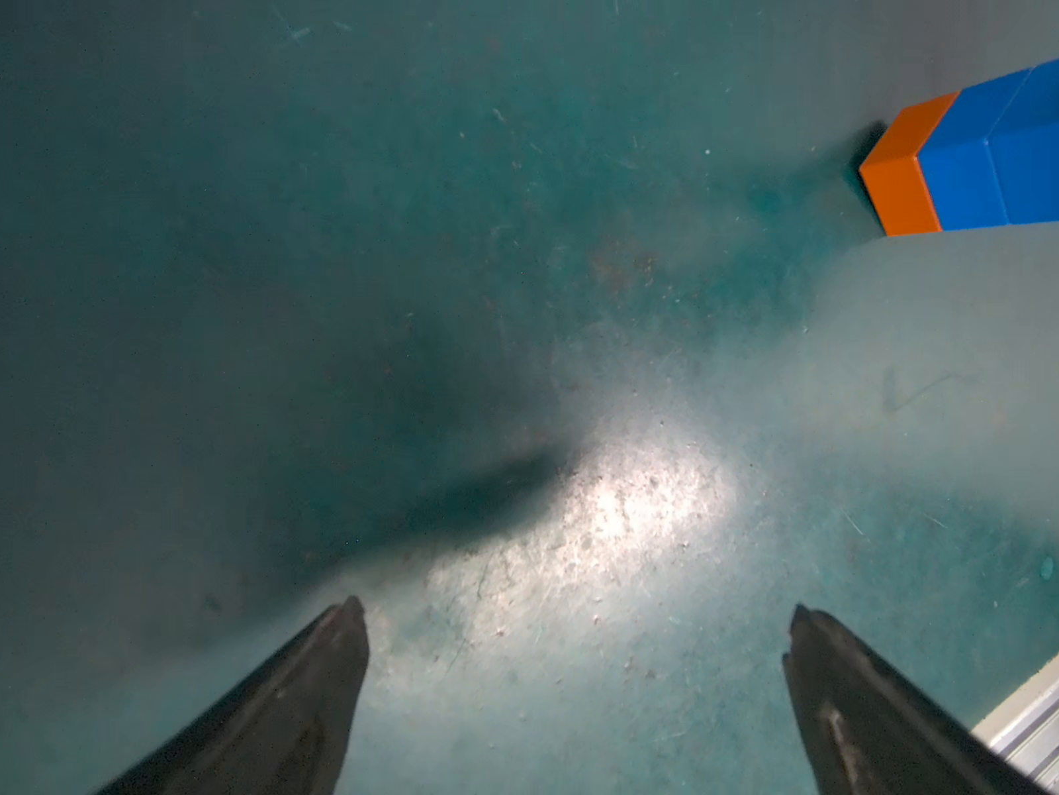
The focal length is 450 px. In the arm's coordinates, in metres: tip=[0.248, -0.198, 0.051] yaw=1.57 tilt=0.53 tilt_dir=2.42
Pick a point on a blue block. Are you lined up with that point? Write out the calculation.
Blue block: at (1050, 144)
Going straight down, the gripper lands at: (530, 557)
Offset right in the picture ≈ 0.121 m
Offset up in the picture ≈ 0.106 m
Picture right, in the arm's axes = (cos(yaw), sin(yaw)) = (cos(1.57), sin(1.57)) = (0.001, 1.000)
Picture up, in the arm's axes = (-sin(yaw), cos(yaw)) = (-1.000, 0.001)
Move = offset right × picture right + offset up × picture up = 0.121 × (0.001, 1.000) + 0.106 × (-1.000, 0.001) = (-0.106, 0.121) m
Target = tip + move = (0.248, -0.198) + (-0.106, 0.121) = (0.142, -0.077) m
Length of the move = √((-0.106)² + 0.121²) = 0.161 m
Lined up (within 0.02 m)? 0.161 ≥ 0.02, so no
